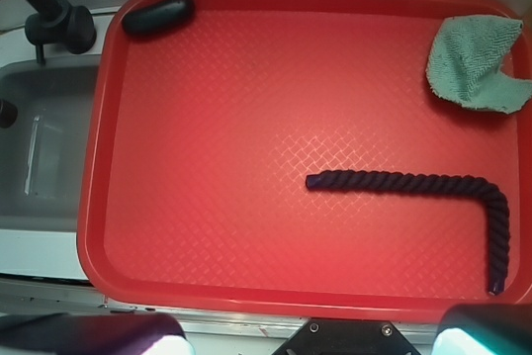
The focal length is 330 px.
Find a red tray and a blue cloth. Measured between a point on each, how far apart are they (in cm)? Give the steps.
Red tray: pixel (218, 174), depth ≈ 29.5 cm
Blue cloth: pixel (474, 59), depth ≈ 27.4 cm
Gap in the image plane ≈ 24.7 cm
Depth gap = 29.5 - 27.4 = 2.1 cm
Distance = √(gap in the image plane² + depth gap²) = √(24.7² + 2.1²) = 24.8 cm
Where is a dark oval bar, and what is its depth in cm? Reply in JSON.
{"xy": [158, 17], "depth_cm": 29.7}
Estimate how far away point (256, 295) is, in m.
0.279
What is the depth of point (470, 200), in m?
0.286
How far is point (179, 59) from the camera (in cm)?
30.7
